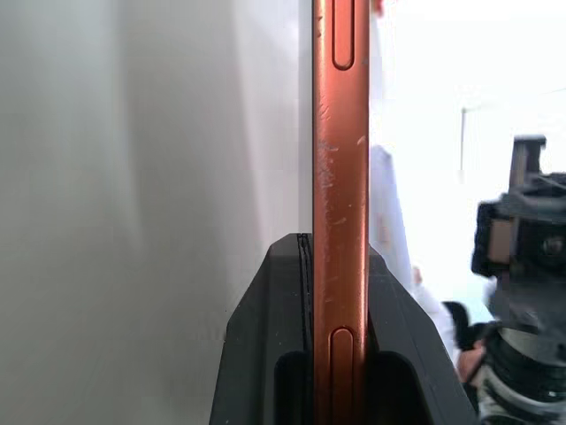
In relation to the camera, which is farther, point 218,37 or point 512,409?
point 512,409

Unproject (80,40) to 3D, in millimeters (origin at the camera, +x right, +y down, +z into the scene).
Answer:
(-60, -51, 101)

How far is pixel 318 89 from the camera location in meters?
0.06

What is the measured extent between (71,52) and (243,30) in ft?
0.41

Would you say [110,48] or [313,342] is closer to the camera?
[313,342]

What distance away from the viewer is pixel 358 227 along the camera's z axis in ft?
0.20

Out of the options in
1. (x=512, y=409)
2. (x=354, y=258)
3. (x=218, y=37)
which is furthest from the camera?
(x=512, y=409)

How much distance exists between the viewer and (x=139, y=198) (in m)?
0.11

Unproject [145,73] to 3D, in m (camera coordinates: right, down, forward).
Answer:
(-0.049, -0.051, 0.123)

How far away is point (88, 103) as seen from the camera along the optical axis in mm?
102

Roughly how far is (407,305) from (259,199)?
13.7 cm

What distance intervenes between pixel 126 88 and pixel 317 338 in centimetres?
10.2

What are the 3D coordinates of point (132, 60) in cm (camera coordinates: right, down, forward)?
(-5.2, -5.3, 11.8)

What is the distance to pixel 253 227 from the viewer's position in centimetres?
18.5

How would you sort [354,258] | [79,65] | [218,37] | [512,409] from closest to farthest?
[354,258] < [79,65] < [218,37] < [512,409]

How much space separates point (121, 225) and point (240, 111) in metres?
0.10

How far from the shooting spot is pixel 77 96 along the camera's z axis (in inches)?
3.89

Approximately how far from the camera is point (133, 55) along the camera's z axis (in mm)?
119

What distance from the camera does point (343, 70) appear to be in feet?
0.20

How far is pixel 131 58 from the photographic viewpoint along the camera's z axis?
117 mm

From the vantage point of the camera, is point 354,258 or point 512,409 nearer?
point 354,258

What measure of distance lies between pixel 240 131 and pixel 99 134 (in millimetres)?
90

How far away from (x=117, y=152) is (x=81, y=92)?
19mm
